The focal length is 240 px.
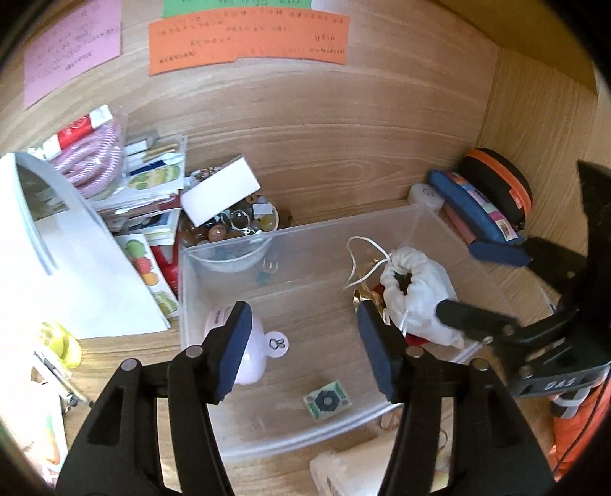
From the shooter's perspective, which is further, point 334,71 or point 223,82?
point 334,71

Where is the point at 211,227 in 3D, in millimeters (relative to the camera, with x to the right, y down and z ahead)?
(-87, -18, 204)

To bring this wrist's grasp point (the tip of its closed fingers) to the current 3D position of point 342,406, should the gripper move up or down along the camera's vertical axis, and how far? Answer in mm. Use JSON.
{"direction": "down", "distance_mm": 92}

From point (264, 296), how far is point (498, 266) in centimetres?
35.7

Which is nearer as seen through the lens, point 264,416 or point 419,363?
point 419,363

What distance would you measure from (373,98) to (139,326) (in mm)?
372

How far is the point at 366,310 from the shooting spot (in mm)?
106

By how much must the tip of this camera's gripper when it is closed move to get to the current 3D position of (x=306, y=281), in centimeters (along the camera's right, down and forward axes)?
(0.1, 0.2, 11.9)

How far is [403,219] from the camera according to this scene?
0.240m

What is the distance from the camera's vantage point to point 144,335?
0.617ft

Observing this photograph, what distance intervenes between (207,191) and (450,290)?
0.736ft

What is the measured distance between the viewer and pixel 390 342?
8.1 cm

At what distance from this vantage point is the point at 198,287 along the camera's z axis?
177 millimetres

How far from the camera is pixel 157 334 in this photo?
0.628 feet

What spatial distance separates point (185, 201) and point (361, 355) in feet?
0.696

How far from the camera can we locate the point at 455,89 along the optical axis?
0.252 metres

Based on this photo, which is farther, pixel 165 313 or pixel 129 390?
pixel 165 313

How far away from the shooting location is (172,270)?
0.185m

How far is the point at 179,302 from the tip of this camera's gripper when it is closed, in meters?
0.088

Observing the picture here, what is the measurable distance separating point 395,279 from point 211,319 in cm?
14.4

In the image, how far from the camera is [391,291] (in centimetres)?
17.4

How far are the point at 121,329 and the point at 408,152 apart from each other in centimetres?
44.5

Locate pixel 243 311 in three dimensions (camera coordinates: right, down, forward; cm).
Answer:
(-3.0, 3.1, 10.8)

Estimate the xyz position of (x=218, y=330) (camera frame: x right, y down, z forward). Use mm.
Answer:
(-37, 35, 90)

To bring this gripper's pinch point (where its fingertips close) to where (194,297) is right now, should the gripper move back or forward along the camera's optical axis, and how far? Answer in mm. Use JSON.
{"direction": "forward", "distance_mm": 31}

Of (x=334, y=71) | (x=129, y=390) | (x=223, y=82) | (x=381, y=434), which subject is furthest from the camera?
(x=334, y=71)

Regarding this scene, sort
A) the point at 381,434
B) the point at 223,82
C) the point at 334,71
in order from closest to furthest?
the point at 381,434 < the point at 223,82 < the point at 334,71
